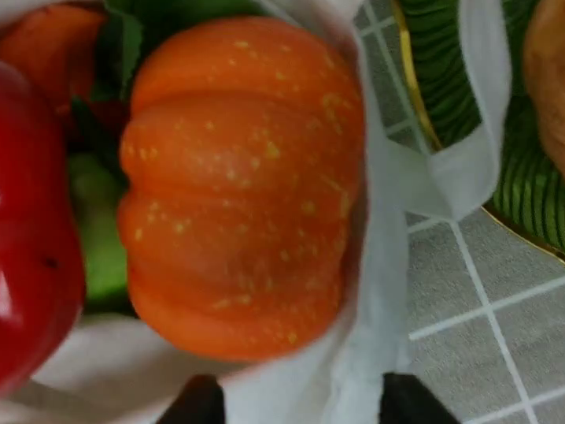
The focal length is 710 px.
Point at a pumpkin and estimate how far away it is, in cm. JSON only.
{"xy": [241, 141], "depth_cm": 15.5}
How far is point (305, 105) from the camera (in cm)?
16.5
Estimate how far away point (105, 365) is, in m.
0.196
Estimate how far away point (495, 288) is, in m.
0.287
